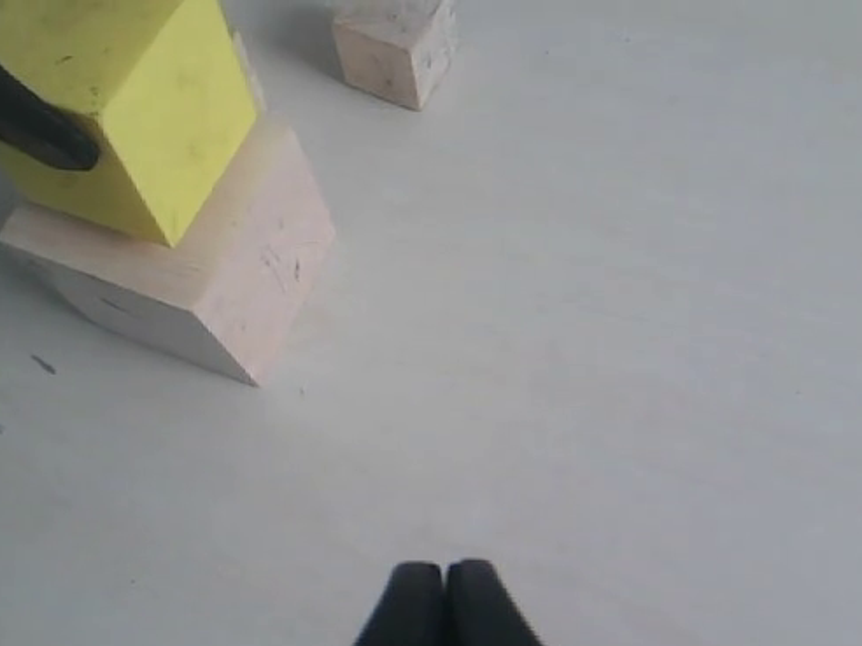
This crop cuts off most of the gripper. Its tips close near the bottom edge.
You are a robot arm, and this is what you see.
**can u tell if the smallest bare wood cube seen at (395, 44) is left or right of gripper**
Easy: left.

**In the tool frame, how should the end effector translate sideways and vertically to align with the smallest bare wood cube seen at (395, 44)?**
The gripper should go 15 mm left and 82 mm up.

